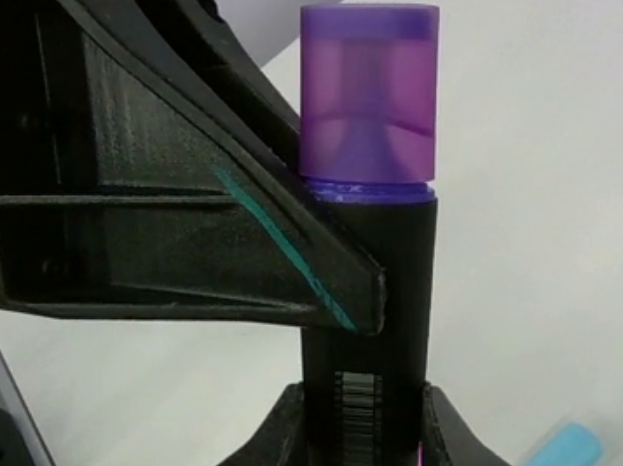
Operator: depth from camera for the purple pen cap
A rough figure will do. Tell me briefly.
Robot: Its depth is about 0.12 meters.
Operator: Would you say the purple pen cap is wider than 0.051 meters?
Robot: No
